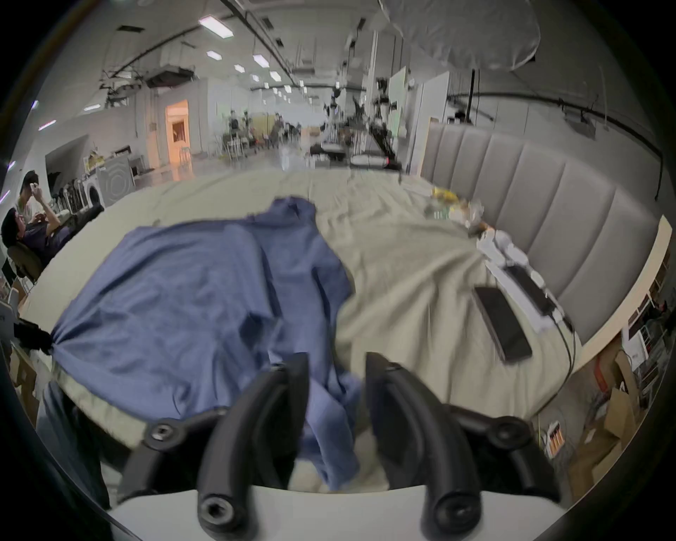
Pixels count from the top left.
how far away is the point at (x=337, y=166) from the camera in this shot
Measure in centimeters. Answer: 330.4 centimeters
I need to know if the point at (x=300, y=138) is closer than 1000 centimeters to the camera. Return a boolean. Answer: true
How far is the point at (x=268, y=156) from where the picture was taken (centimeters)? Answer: 418.9 centimeters
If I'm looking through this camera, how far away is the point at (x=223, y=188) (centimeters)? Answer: 66.4 centimeters
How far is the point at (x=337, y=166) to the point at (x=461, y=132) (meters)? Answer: 3.047 meters
